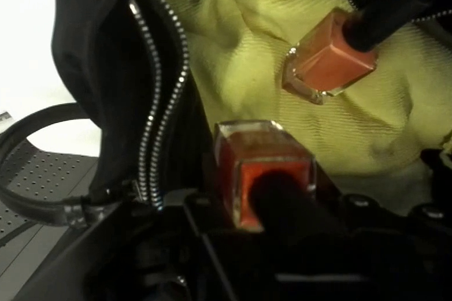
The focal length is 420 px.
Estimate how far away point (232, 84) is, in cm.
24.1
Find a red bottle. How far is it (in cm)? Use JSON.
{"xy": [269, 172], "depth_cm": 14.3}
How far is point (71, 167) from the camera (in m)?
1.11
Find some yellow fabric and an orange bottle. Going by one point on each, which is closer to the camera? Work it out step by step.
Yellow fabric: at (255, 38), depth ≈ 23.0 cm
Orange bottle: at (332, 59), depth ≈ 19.9 cm
Depths: 19.9 < 23.0
Closer to the camera: orange bottle
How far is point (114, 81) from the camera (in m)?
0.14
